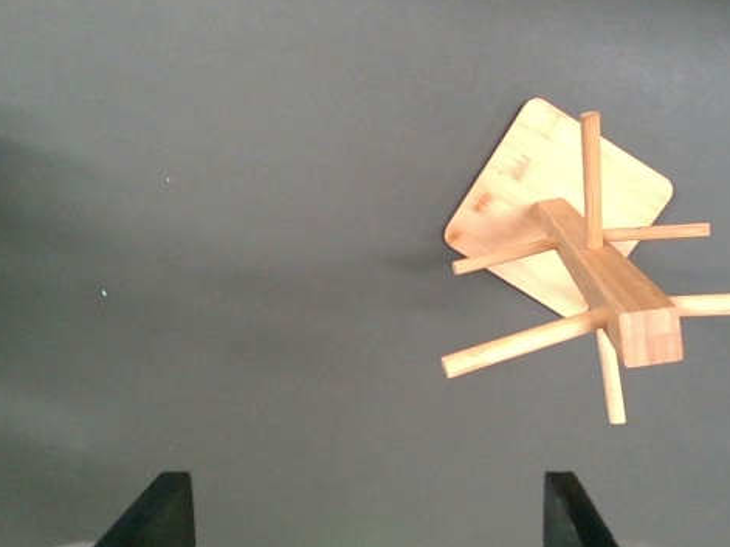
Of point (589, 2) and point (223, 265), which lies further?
point (223, 265)

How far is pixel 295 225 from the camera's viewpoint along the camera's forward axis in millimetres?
616

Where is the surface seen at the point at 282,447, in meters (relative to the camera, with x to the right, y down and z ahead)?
(-0.092, 0.196, 0.679)

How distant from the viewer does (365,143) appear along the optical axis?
58.4cm

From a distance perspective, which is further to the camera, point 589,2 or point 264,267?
point 264,267

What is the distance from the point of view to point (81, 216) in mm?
653

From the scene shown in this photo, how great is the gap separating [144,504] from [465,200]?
474 mm

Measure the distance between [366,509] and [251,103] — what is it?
45.7cm

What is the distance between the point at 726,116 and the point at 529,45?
18.9 centimetres

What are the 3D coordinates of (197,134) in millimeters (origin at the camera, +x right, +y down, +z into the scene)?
(-167, -139, 610)

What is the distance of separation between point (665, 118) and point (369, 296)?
0.328 m

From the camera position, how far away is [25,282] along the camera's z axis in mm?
683

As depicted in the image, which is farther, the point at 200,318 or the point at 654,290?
the point at 200,318

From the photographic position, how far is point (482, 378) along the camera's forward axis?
621mm

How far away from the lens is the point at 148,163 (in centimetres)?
62.6

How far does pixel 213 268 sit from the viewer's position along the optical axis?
2.106 ft

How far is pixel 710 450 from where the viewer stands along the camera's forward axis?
0.597m
